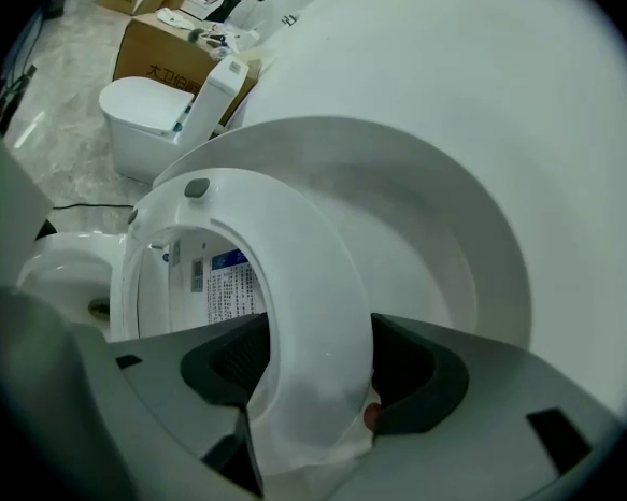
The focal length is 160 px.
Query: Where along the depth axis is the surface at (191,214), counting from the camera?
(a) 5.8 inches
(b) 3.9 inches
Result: (b)
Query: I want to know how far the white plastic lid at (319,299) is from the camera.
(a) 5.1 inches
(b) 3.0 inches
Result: (b)
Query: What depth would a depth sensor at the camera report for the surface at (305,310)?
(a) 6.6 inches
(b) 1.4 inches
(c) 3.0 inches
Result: (c)
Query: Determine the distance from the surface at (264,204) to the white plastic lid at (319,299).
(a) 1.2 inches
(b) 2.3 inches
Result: (b)
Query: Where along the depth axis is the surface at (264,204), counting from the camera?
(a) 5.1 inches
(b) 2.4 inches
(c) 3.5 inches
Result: (c)
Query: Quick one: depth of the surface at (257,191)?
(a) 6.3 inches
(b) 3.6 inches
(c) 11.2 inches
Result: (b)
